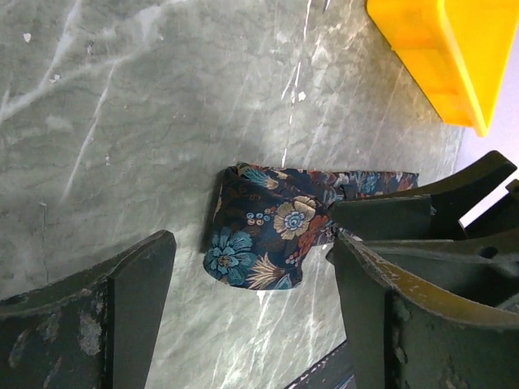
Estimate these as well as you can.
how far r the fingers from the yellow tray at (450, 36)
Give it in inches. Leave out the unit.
9.1
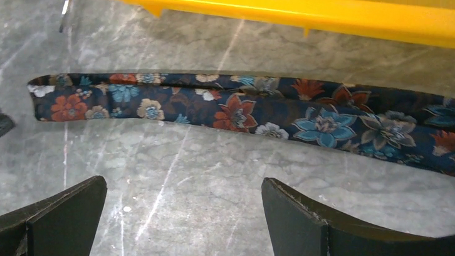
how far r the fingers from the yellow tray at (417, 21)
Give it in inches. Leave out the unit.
5.6
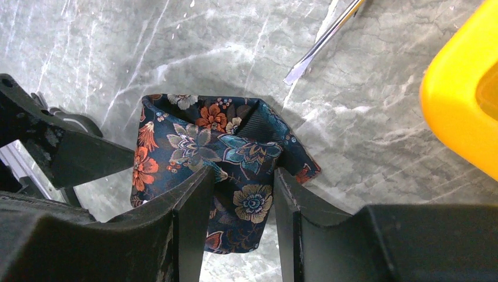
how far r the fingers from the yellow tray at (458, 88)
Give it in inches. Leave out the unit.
4.2
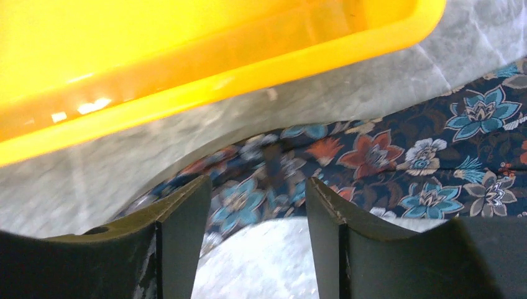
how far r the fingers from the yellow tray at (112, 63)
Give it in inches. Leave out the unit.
5.4
